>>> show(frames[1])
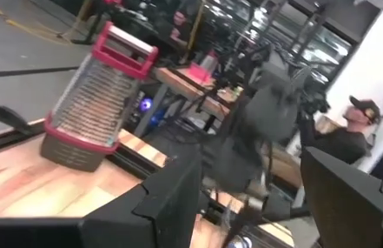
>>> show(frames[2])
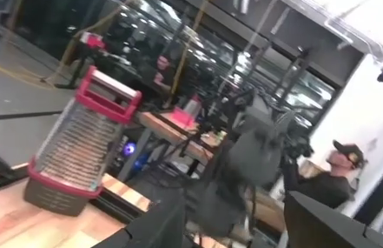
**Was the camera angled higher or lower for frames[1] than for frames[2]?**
lower

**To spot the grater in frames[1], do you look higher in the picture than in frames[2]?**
yes

